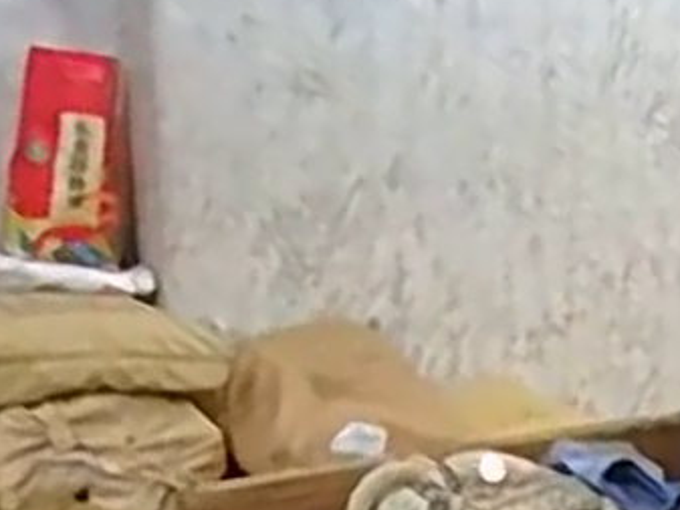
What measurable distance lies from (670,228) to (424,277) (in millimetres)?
525

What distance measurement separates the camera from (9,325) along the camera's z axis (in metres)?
2.341

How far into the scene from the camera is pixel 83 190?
268.2cm

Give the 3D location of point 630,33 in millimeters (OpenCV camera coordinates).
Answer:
(536, -412, 2787)

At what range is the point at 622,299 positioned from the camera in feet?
9.645

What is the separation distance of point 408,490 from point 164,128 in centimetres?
165.4

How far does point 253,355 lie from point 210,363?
5.60 inches

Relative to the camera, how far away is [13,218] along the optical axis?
2599 millimetres

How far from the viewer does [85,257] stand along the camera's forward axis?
8.988 ft

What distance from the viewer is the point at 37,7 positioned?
2784 mm

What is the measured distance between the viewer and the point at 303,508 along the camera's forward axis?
4.056ft

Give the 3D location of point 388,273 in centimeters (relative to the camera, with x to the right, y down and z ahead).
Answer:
(8.8, 3.3, 272.9)

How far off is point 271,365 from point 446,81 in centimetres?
59.1

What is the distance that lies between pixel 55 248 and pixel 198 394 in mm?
406

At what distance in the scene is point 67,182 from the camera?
265.1 cm

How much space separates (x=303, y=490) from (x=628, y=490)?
274 millimetres

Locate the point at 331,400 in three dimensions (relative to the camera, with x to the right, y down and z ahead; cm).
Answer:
(-1.0, 21.4, 226.4)

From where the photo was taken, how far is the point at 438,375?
2823 mm
